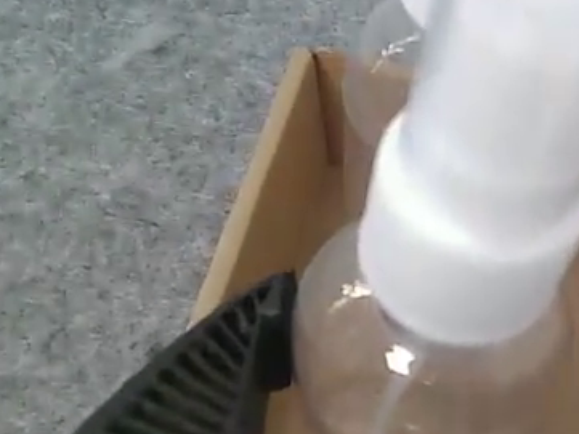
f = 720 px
Operator: Camera distance of the surface at (x=34, y=93)? (Unit: millimetres) A rough figure will do.
Robot: 264
Operator: depth of the capped bottle at (x=414, y=399)
(Unit: millimetres) A rough figure will do.
Robot: 107
Operator: Let me know the depth of the surface at (x=364, y=333). (Unit: millimetres) A rough figure will do.
Robot: 104
Operator: Depth estimate for the surface at (x=522, y=258), please. (Unit: millimetres) A rough figure will do.
Robot: 82
